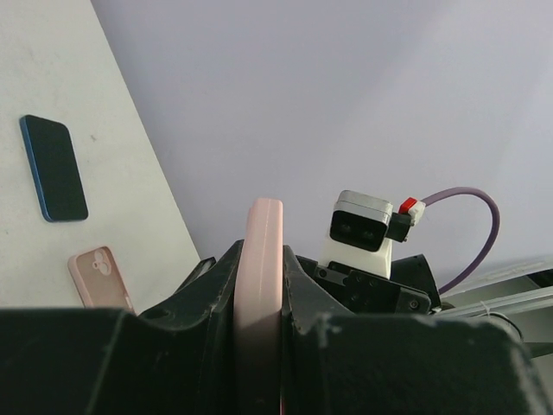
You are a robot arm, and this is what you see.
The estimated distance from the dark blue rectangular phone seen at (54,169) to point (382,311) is 45.0 centimeters.
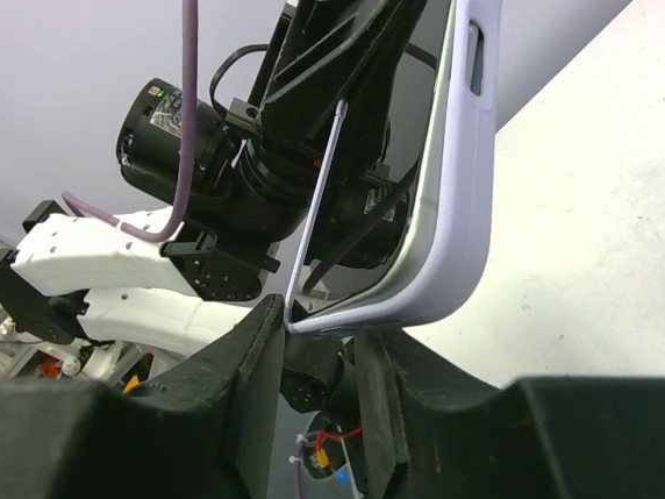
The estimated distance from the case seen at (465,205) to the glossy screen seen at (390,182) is 11.9 centimeters.
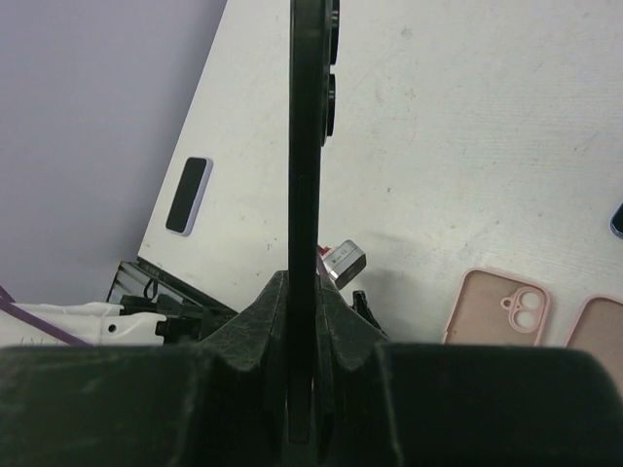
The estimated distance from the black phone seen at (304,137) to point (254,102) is 62.0 centimeters.
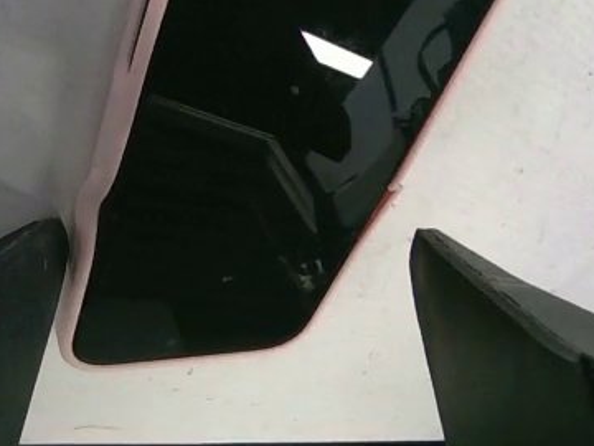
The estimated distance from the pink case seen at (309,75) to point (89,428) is 14.2 centimeters.
